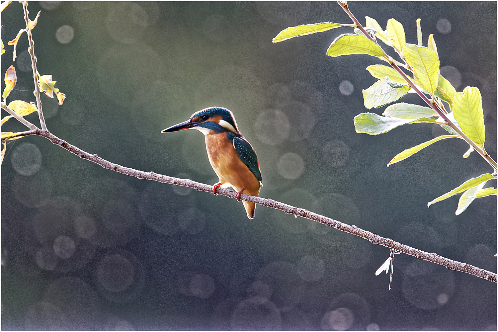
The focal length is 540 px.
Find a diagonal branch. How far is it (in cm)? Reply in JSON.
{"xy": [274, 205], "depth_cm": 68.6}
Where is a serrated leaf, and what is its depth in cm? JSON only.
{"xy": [382, 123], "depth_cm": 58.1}
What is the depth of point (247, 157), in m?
0.960
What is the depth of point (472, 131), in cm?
54.6
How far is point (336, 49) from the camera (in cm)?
56.4
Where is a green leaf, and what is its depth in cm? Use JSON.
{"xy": [305, 30], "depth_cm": 57.3}
